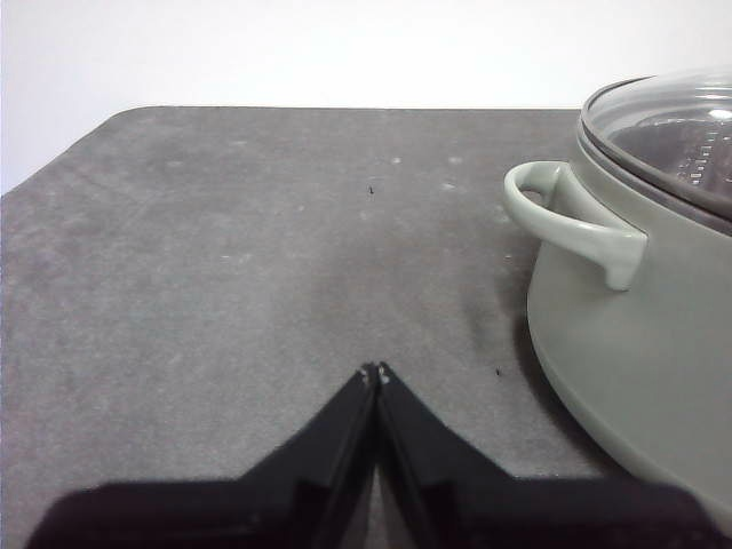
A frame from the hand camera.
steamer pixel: (641,343)
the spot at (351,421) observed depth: 0.098 meters.
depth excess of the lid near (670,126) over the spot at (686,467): 0.099 meters.
